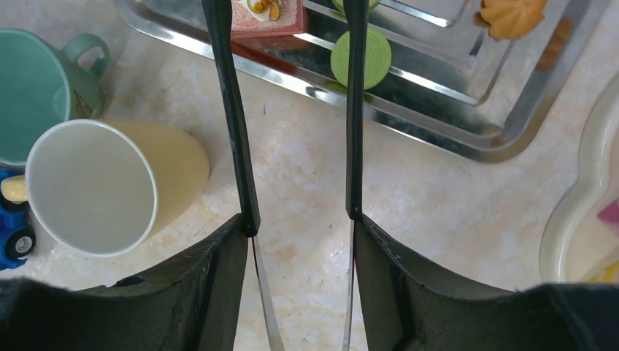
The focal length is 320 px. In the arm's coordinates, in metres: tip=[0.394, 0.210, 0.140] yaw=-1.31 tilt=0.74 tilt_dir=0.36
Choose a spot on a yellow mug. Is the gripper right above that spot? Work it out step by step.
Yellow mug: at (114, 178)
Where the gripper would land: (316, 183)
Gap right in the picture ≈ -0.144 m
Gap up in the picture ≈ 0.007 m
Picture right, in the arm's axes = (cos(yaw), sin(yaw)) = (cos(-1.31), sin(-1.31)) = (0.258, -0.966)
Picture up, in the arm's axes = (-sin(yaw), cos(yaw)) = (0.966, 0.258)
Move = gap right × picture right + gap up × picture up = -0.144 × (0.258, -0.966) + 0.007 × (0.966, 0.258) = (-0.030, 0.141) m
New position = tip + move = (0.394, 0.210) + (-0.030, 0.141) = (0.364, 0.351) m
Length of the move = √((-0.030)² + 0.141²) = 0.144 m
Lined up (within 0.02 m)? 0.144 ≥ 0.02, so no
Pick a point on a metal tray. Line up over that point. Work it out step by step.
Metal tray: at (465, 94)
Where the gripper would land: (316, 183)
Gap right in the picture ≈ 0.116 m
Gap up in the picture ≈ 0.073 m
Picture right, in the arm's axes = (cos(yaw), sin(yaw)) = (cos(-1.31), sin(-1.31)) = (0.258, -0.966)
Picture up, in the arm's axes = (-sin(yaw), cos(yaw)) = (0.966, 0.258)
Move = gap right × picture right + gap up × picture up = 0.116 × (0.258, -0.966) + 0.073 × (0.966, 0.258) = (0.100, -0.093) m
New position = tip + move = (0.394, 0.210) + (0.100, -0.093) = (0.494, 0.117) m
Length of the move = √(0.100² + (-0.093)²) = 0.137 m
Lined up before moving (within 0.02 m)? 0.137 ≥ 0.02, so no
